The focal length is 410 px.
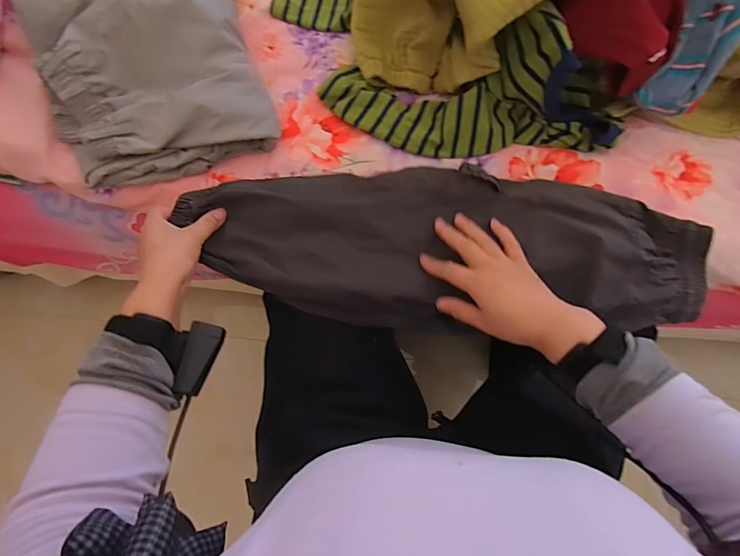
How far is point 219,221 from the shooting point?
0.469 meters

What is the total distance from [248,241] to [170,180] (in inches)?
6.41

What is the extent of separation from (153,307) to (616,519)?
382 millimetres

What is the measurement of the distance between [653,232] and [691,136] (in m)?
0.192

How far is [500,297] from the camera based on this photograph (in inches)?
15.73

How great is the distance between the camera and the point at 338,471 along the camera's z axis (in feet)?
0.807

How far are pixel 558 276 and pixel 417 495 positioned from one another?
319 mm

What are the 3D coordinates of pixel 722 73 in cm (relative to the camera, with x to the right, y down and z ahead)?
(44.6, -25.8, 52.0)

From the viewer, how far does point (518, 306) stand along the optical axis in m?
0.389

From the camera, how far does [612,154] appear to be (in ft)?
1.763

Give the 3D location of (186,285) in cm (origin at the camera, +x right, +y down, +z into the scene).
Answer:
(-18.6, 0.7, 41.6)

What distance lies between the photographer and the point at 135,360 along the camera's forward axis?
0.345m

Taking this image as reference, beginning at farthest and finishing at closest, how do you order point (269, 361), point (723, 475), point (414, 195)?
point (269, 361), point (414, 195), point (723, 475)

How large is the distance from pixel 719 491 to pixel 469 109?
1.439 ft

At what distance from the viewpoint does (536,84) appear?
483 millimetres

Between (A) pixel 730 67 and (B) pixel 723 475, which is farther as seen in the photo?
(A) pixel 730 67

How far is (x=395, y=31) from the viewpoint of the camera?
0.534 metres

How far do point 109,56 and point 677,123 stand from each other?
2.421ft

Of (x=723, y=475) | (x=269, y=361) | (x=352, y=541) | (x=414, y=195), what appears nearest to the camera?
(x=352, y=541)

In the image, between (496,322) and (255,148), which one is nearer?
(496,322)

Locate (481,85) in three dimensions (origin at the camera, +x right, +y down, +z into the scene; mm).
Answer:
(138, -238, 509)

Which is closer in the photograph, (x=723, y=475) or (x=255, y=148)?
(x=723, y=475)

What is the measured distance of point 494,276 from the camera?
0.412 metres
